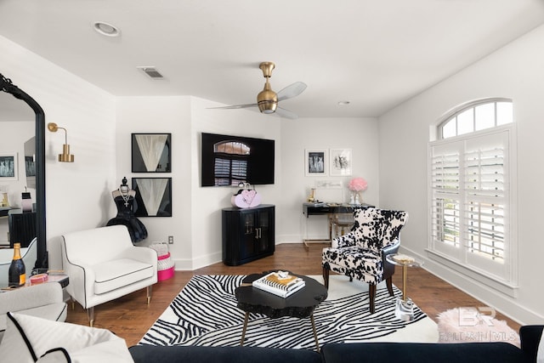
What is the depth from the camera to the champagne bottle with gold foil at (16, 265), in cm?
185.8
